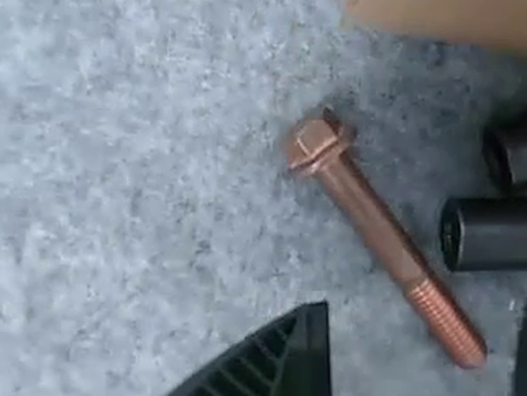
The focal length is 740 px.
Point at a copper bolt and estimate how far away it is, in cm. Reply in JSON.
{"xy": [319, 142], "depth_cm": 16.8}
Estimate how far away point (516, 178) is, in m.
0.177
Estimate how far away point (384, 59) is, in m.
0.184
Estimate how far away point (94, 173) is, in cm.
17.5
